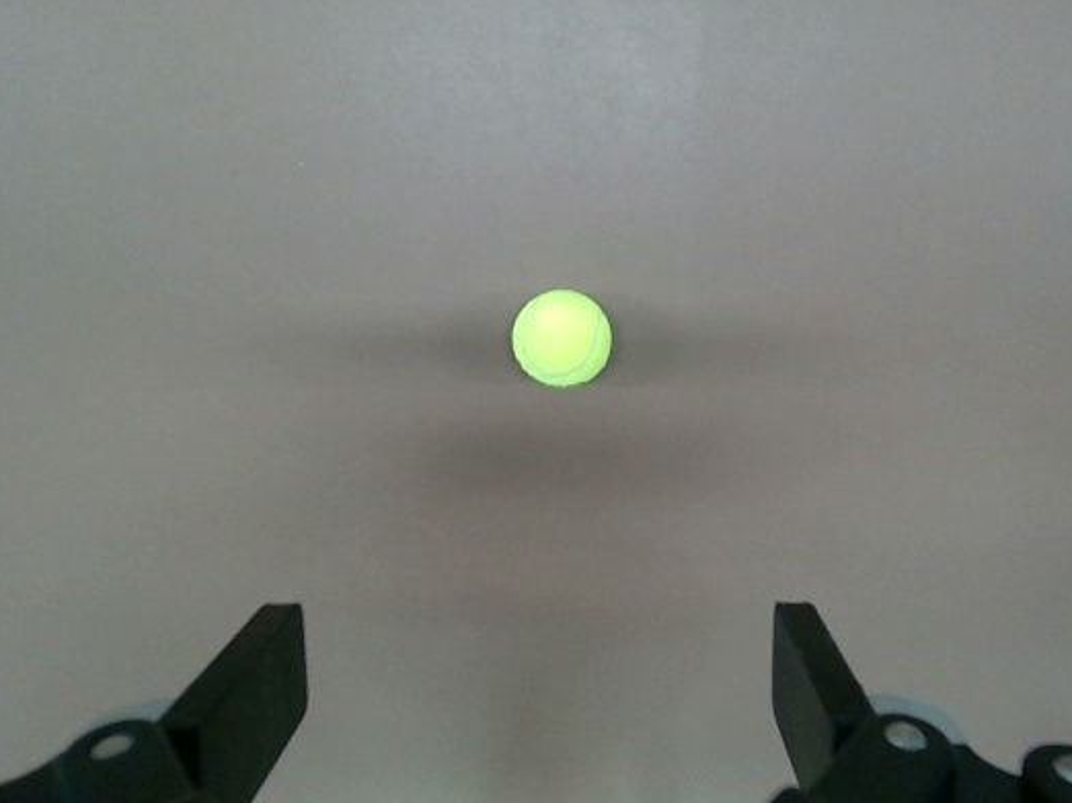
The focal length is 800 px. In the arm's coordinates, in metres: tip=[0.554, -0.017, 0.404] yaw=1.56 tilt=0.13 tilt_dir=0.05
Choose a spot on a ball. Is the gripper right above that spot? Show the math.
Ball: pixel (559, 331)
Spot straight below the gripper: (570, 300)
Error right in the picture: about -0.007 m
Error up in the picture: about -0.018 m
Picture right, in the arm's axes = (cos(yaw), sin(yaw)) = (cos(1.56), sin(1.56)) = (0.011, 1.000)
Picture up, in the arm's axes = (-sin(yaw), cos(yaw)) = (-1.000, 0.011)
Move = error right * picture right + error up * picture up = -0.007 * (0.011, 1.000) + (-0.018) * (-1.000, 0.011) = (0.018, -0.007) m
Goal = tip + move = (0.554, -0.017) + (0.018, -0.007) = (0.572, -0.024) m
Distance to move = sqrt(0.018^2 + (-0.007)^2) = 0.019 m
Lined up (within 0.02 m)? 0.019 < 0.02, so yes
